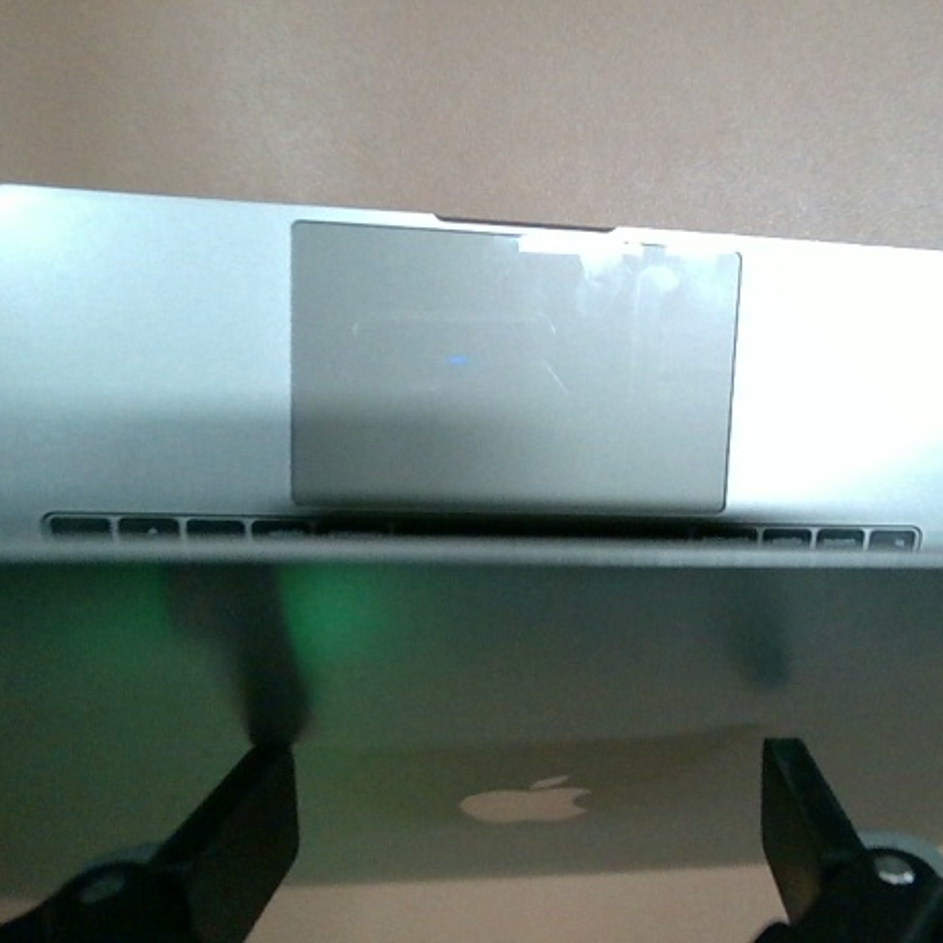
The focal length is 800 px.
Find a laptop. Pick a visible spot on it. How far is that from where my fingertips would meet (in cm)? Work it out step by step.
Where the fingertips would meet: pixel (532, 760), depth ≈ 16.4 cm
Laptop: pixel (203, 367), depth ≈ 22.9 cm
Ahead = object depth - fingertip depth = 22.9 - 16.4 = 6.5 cm
Right of the fingertips ≈ -9.9 cm
Down from the fingertips ≈ -8.9 cm
Total distance = sqrt(ahead^2 + right^2 + down^2) = sqrt(6.5^2 + (-9.9)^2 + (-8.9)^2) = 14.8 cm
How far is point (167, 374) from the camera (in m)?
0.227
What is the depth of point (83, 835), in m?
0.187
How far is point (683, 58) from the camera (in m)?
0.241
